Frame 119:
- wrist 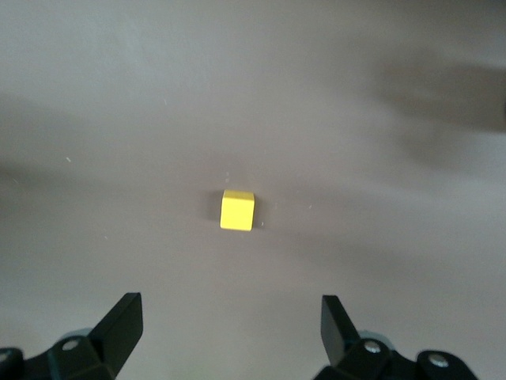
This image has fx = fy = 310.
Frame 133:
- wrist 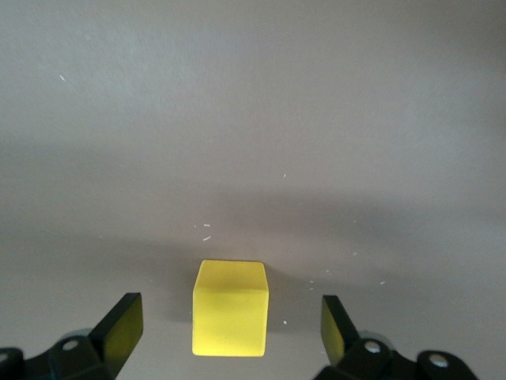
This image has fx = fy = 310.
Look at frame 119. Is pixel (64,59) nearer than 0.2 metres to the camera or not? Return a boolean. False
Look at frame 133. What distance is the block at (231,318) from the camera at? It's roughly 0.201 metres from the lens.
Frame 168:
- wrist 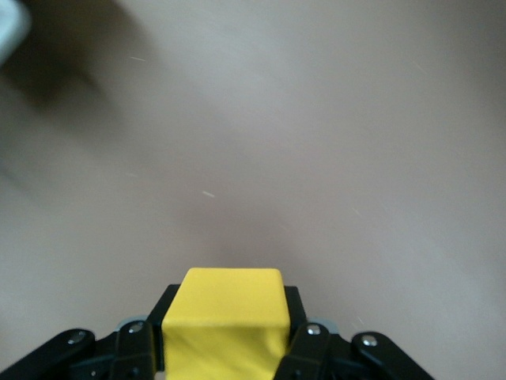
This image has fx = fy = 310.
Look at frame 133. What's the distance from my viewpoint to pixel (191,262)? Roughly 0.246 metres.
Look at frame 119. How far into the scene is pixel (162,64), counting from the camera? It's about 0.464 metres away.
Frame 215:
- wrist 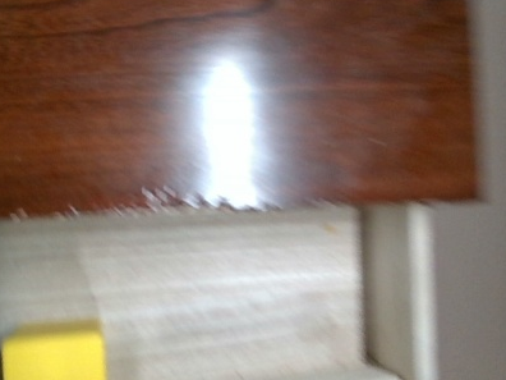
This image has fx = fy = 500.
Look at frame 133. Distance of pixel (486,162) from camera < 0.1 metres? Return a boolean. False
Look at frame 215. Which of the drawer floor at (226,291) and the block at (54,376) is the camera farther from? I think the drawer floor.
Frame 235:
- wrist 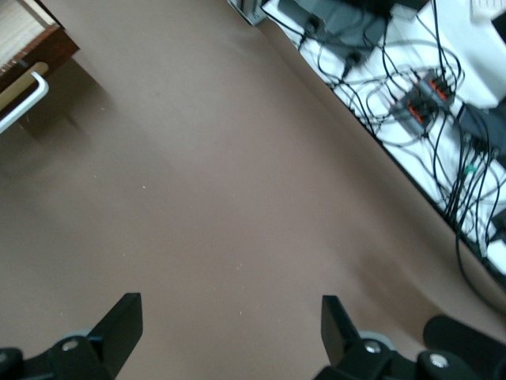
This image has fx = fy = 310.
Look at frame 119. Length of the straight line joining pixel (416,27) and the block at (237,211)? Roughly 0.382 metres.
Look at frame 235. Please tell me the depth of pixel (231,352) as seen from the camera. Roughly 0.656 metres from the viewpoint.
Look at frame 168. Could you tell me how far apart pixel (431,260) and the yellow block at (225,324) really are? Around 0.366 metres, point to point.
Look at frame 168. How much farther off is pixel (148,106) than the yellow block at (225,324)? 0.255 metres.
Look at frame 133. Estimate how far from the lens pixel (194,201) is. Roughly 0.237 metres from the viewpoint.
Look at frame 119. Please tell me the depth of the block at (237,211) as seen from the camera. Close to 0.472 metres.
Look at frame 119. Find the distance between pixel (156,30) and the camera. Its depth is about 0.452 metres.
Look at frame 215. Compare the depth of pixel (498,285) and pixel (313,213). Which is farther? Pixel (498,285), I'd say.
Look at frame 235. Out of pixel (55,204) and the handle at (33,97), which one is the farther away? Pixel (55,204) is more distant.
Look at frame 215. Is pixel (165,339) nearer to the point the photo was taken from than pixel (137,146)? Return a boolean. False
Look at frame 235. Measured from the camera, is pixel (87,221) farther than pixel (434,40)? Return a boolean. False
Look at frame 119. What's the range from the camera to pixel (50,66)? Maybe 0.465 metres.
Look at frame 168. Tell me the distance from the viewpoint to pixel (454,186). 0.383 metres, roughly.
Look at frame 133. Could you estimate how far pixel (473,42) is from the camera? Approximately 0.220 metres.
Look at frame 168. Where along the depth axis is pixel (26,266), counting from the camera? 0.417 metres from the camera.
